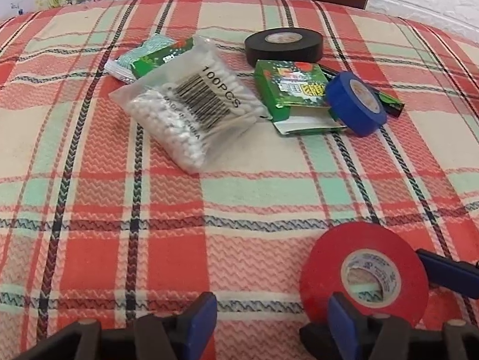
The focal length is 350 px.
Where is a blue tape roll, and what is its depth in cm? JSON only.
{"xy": [355, 104], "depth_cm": 24.6}
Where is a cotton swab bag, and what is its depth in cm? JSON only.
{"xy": [192, 106], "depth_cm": 20.0}
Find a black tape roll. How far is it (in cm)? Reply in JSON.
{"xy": [284, 46], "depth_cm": 28.6}
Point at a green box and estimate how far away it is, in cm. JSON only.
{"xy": [294, 90], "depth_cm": 26.2}
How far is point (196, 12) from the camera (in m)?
0.35
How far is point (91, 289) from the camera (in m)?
0.16
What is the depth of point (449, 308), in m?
0.19
